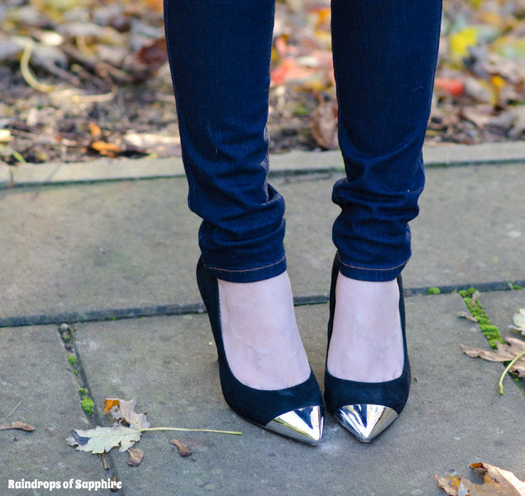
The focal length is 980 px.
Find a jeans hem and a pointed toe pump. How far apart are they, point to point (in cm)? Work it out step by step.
Jeans hem: at (250, 272), depth ≈ 98.8 cm
Pointed toe pump: at (264, 403), depth ≈ 99.8 cm
Gap in the image plane ≈ 13.6 cm
Depth gap = 99.8 − 98.8 = 1.0 cm
Distance = √(gap in the image plane² + depth gap²) = √(13.6² + 1.0²) = 13.6 cm
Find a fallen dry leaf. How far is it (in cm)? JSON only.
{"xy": [121, 430], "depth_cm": 98.6}
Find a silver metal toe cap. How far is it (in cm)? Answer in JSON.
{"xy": [366, 420], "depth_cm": 98.8}
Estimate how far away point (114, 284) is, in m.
1.242
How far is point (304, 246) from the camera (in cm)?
134.1
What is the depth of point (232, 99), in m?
0.913
